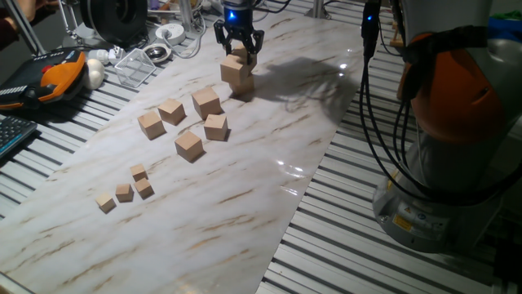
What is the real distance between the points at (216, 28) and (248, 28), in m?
0.099
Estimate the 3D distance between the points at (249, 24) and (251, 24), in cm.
1.2
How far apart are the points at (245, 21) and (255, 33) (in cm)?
4.7
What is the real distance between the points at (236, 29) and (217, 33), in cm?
6.4
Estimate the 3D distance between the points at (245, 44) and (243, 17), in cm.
8.2
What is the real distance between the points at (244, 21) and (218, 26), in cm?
9.5
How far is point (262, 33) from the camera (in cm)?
99.1
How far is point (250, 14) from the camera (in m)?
0.959
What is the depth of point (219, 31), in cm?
102.9
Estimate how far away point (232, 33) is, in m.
1.004
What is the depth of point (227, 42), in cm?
103.9
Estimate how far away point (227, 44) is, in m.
1.045
